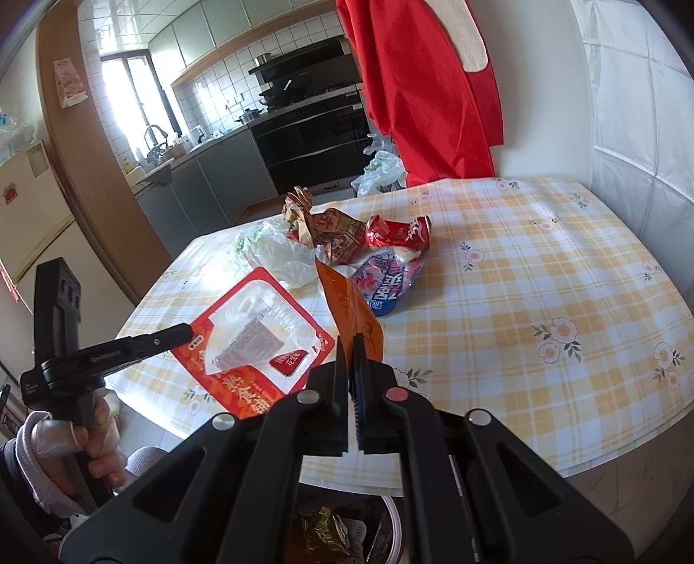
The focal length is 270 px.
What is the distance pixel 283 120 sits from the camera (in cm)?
175.4

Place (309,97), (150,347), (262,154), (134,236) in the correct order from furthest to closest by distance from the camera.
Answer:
(262,154)
(309,97)
(134,236)
(150,347)

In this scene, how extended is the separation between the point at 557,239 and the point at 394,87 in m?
0.429

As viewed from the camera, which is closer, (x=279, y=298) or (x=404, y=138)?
(x=279, y=298)

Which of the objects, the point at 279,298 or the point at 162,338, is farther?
the point at 279,298

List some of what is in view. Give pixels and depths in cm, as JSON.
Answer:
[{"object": "orange snack wrapper", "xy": [351, 303], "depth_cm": 13.1}]

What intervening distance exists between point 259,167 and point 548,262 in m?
2.213

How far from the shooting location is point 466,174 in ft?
1.796

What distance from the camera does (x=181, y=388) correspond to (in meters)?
0.330

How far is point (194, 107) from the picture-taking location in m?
2.148

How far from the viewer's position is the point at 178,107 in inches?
77.24

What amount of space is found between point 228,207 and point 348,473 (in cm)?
219.1

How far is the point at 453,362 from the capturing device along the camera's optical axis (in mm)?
260

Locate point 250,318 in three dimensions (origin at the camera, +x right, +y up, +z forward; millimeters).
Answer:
(-94, -39, 244)

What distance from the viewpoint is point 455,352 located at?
0.880 feet

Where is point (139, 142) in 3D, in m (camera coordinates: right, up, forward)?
(-1.863, 1.209, 1.592)

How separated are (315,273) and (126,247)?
123.9 cm

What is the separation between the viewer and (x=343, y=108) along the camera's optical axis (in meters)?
1.653
